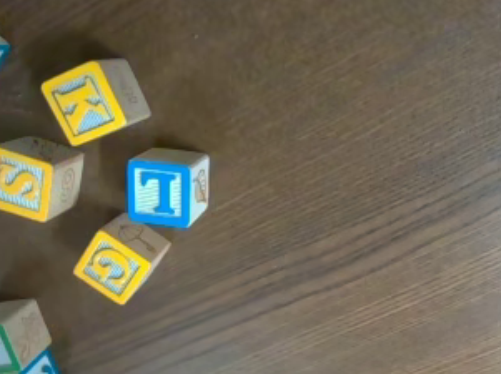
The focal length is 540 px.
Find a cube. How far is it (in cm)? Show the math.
Pixel: (35, 167)
Edge pixels: (23, 217), (42, 140)
Apparent span = sqrt((42 - 23)**2 + (217 - 140)**2) = 79 px
Real span ~ 4.0 cm
Distance from the camera = focal length * real span / apparent span = 540 * 4.0 / 79 = 27.3 cm
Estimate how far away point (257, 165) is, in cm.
27.8
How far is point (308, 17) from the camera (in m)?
0.253
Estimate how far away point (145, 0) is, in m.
0.255
